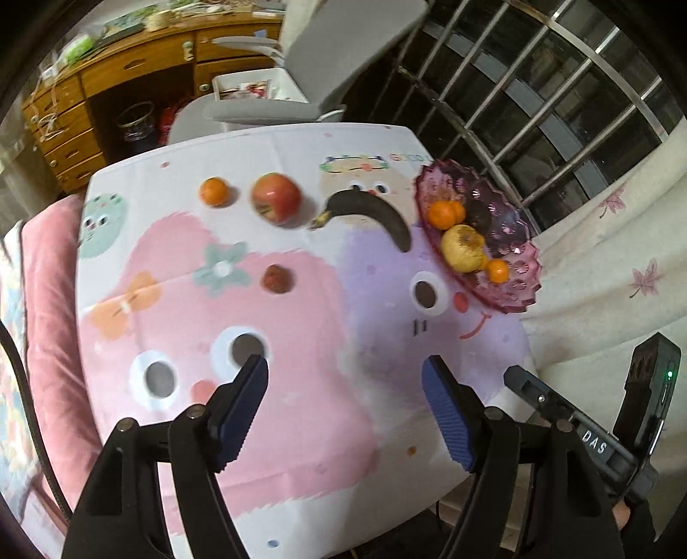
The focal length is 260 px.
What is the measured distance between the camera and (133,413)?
206 millimetres

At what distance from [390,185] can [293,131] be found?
201 mm

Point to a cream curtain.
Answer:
[614, 241]

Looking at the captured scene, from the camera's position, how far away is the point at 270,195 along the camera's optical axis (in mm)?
284

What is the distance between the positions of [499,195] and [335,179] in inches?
12.36

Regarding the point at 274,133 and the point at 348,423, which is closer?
the point at 348,423

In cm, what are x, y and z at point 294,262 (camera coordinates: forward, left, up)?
(32.5, 5.9, 3.7)

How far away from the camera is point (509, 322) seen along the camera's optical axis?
39.8cm

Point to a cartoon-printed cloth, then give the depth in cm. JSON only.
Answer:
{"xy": [301, 344], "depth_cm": 29.4}

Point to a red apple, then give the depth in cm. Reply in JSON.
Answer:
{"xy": [276, 203], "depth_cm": 28.8}

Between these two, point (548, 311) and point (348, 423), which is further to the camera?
point (548, 311)

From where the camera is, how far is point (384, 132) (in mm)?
482

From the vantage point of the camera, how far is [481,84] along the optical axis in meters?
0.408

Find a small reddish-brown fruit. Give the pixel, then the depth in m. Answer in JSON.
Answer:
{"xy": [277, 280], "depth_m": 0.286}

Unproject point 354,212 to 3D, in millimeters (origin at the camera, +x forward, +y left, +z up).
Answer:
(369, -17, 114)

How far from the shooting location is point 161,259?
0.902 ft

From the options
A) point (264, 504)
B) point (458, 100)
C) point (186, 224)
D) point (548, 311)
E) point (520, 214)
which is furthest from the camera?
point (458, 100)

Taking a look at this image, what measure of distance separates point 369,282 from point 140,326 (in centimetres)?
29.7

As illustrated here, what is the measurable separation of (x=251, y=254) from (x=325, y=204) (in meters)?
0.124

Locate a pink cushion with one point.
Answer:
(47,280)

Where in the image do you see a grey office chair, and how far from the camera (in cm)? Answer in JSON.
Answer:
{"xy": [301, 86], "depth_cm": 59.8}

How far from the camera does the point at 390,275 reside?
0.357 meters

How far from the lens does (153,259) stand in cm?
27.2
